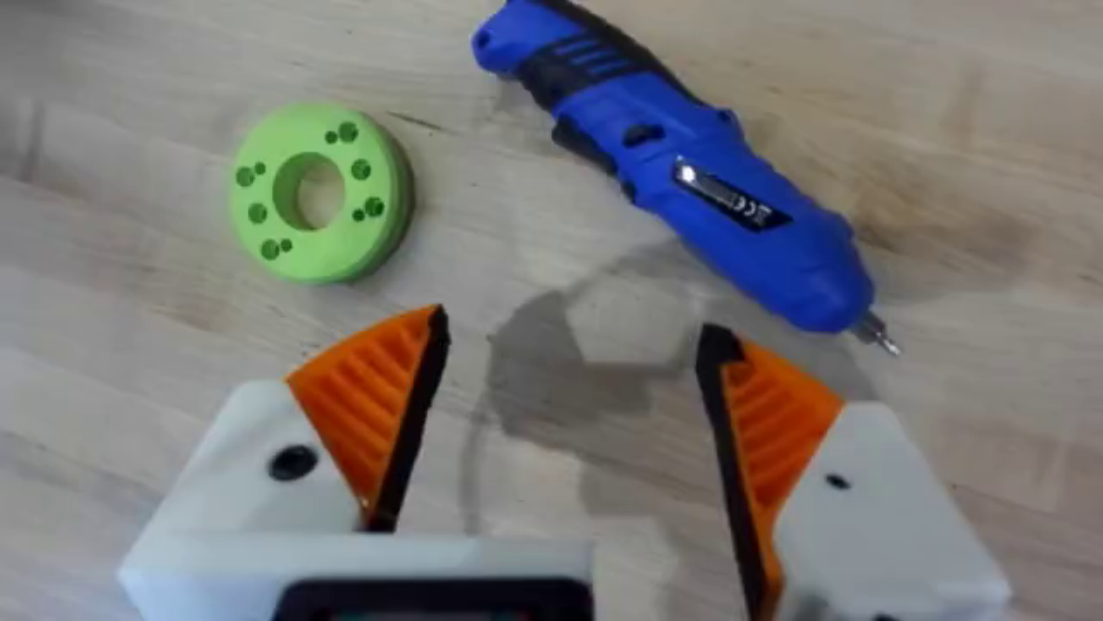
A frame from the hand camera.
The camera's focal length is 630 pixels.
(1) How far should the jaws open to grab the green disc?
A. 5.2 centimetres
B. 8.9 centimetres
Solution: B
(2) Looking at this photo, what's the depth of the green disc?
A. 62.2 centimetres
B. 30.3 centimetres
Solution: B
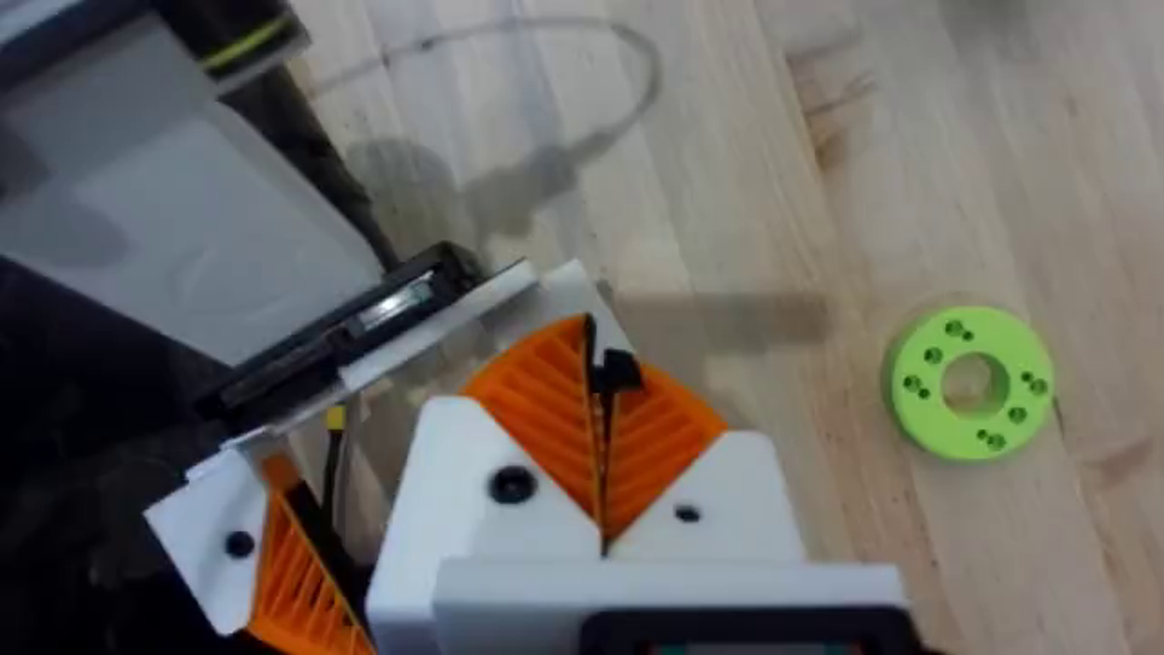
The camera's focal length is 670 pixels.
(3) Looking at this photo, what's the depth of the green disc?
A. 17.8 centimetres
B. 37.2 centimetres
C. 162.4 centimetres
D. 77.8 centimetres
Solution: B
